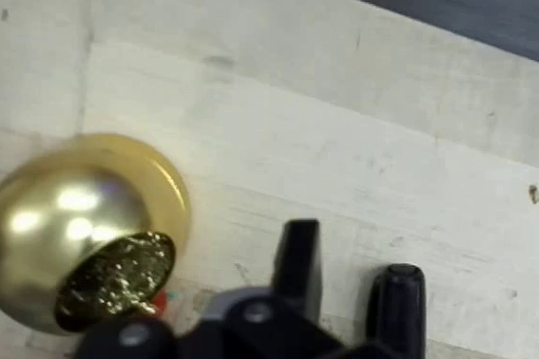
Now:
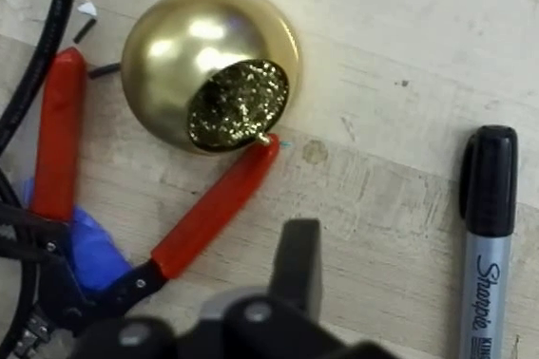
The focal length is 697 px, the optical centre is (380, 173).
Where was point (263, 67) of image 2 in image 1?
[146, 237]
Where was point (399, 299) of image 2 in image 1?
out of view
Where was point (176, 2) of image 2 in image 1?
[41, 168]
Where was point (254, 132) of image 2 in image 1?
[136, 302]
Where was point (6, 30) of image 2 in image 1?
out of view
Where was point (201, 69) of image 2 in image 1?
[71, 247]
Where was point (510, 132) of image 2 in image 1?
[417, 273]
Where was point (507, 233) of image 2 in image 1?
out of view
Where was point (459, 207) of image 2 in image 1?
hidden
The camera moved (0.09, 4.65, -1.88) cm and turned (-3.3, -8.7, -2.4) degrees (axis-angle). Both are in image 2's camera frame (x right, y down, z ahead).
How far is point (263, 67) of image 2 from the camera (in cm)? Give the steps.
Match in image 1: (146, 237)
Lens distortion: small
With the camera's turn undone = (146, 237) rotated by (3.3, 8.7, 2.4) degrees = (258, 188)
Shift in y = 188 - 67 = 121 px
Pixels from centre = 188 - 173 = 15 px
Depth = (focal length × move down - pixels from centre × move ahead) / shift = (697 × 4.65 - 15 × (-1.88)) / 121 = (3241.05 - (-28.2)) / 121 = 3269.25 / 121 = 27.0 cm
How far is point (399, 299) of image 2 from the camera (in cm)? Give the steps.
Match in image 1: out of view, so can't triangulate
Depth by eye ≈ 35.5 cm
